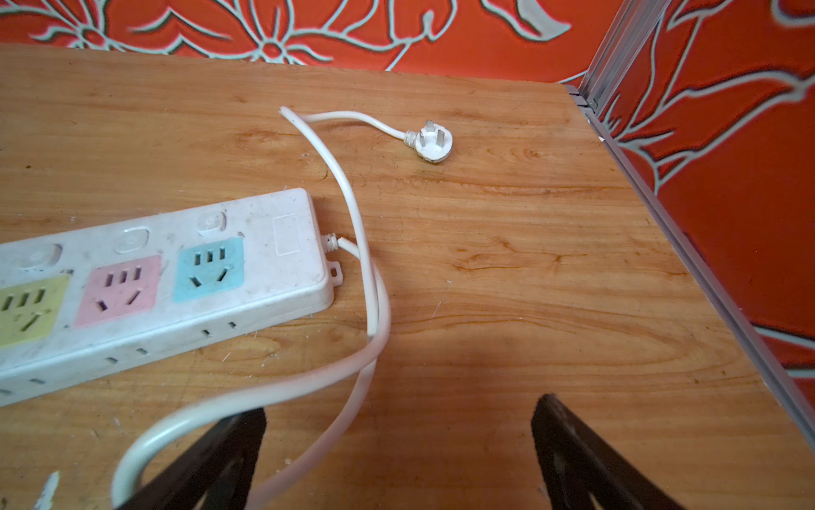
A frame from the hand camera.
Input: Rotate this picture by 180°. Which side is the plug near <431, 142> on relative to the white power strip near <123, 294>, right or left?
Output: Left.
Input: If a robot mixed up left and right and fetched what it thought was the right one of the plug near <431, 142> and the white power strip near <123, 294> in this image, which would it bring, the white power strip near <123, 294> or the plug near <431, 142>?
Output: The white power strip.
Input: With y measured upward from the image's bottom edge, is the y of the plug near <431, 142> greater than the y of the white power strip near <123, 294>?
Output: Yes.
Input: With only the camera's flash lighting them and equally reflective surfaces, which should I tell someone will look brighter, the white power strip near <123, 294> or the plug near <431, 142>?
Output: The white power strip.
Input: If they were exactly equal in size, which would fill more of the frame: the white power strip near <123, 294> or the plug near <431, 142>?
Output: The white power strip.
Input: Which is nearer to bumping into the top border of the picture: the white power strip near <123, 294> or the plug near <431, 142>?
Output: The plug.
